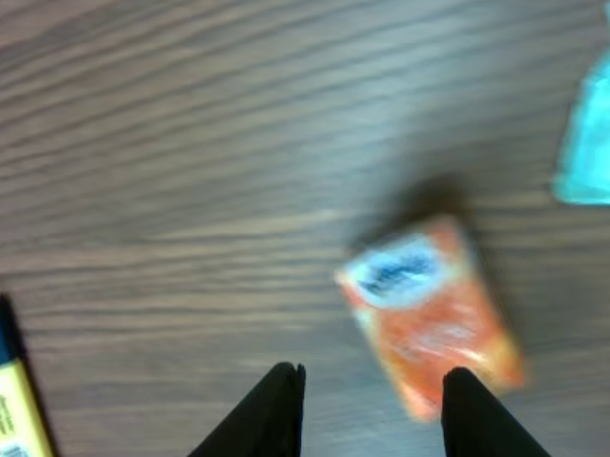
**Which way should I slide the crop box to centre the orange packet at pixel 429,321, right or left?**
right

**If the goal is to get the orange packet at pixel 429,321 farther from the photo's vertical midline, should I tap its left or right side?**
left

